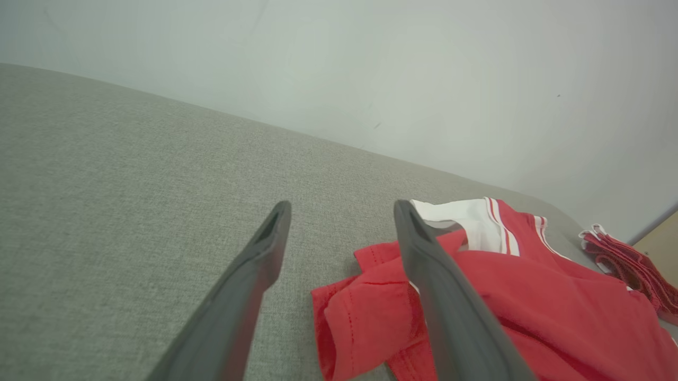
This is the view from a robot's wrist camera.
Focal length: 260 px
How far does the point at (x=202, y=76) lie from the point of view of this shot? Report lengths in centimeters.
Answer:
45.0 centimeters, roughly.
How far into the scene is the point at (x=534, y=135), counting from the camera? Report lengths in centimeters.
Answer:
Close to 61.6 centimeters.
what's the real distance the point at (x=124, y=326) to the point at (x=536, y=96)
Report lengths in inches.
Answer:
The distance is about 29.9 inches.
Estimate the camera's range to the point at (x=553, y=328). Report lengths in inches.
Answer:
About 7.3 inches from the camera.
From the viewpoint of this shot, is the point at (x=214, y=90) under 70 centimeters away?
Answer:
Yes
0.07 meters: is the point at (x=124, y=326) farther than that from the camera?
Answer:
Yes
